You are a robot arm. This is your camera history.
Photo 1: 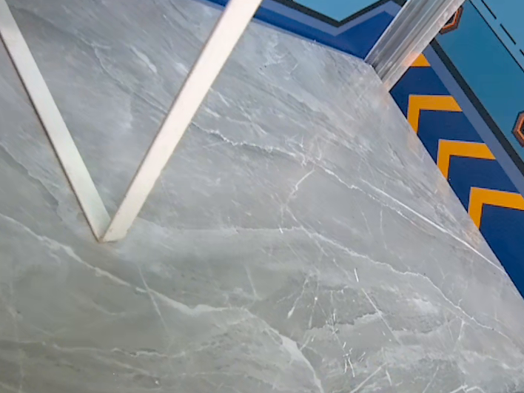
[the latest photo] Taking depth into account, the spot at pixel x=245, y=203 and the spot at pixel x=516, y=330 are 328 mm apart.
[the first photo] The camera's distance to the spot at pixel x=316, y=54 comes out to 621 mm.
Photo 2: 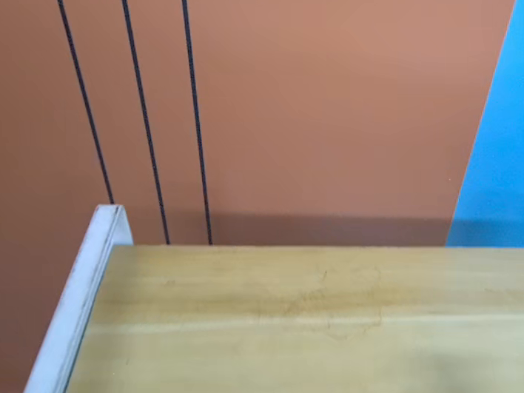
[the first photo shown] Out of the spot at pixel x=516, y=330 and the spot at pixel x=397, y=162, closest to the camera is the spot at pixel x=516, y=330.
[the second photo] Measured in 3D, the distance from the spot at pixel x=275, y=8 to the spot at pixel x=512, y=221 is 246 mm.
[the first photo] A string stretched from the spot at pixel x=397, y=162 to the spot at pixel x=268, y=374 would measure 347 mm.
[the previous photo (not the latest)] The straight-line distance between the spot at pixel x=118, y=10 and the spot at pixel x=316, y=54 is 255 mm.
